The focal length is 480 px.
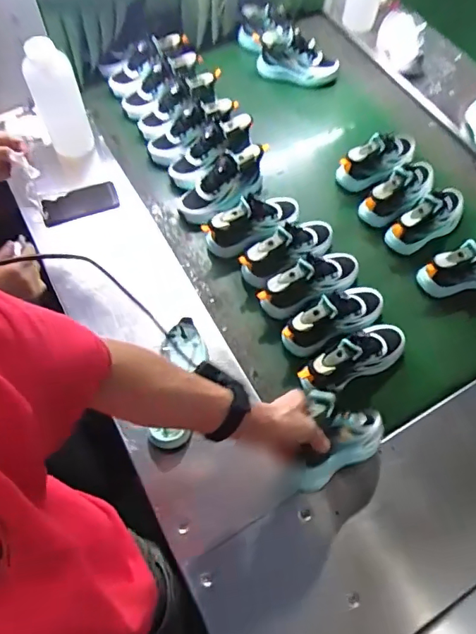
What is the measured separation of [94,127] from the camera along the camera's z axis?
1.138 m

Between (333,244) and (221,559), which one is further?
(333,244)

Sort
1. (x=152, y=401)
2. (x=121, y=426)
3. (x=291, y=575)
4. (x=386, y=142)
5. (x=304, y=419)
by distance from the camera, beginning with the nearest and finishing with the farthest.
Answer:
(x=152, y=401)
(x=304, y=419)
(x=291, y=575)
(x=121, y=426)
(x=386, y=142)

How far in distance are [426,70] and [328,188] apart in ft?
1.325

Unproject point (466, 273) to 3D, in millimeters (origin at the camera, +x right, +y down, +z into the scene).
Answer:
(460, -88, 950)

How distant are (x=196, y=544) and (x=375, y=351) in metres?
0.434

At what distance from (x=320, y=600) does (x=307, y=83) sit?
1.185 m

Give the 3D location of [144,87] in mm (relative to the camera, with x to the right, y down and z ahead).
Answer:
(-236, -584, 1191)

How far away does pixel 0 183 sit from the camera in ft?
2.915

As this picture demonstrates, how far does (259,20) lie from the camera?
1.251 m

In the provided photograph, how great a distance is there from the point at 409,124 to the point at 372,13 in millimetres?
398

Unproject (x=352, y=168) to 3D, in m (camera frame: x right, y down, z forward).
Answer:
(0.260, -0.340, 1.067)

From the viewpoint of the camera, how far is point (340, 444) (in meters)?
0.698

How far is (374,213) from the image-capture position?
103.6 cm

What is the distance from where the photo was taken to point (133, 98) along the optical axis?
46.32 inches

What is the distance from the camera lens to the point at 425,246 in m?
1.057

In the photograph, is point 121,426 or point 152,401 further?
point 121,426

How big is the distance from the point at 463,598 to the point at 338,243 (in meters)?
0.683

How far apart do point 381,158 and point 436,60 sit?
42.2 centimetres

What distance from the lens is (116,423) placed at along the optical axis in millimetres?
800

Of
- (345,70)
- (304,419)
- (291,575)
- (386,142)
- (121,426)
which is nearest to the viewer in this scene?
(304,419)

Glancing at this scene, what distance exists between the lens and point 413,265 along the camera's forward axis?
3.434 feet

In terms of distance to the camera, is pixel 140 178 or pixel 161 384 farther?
pixel 140 178
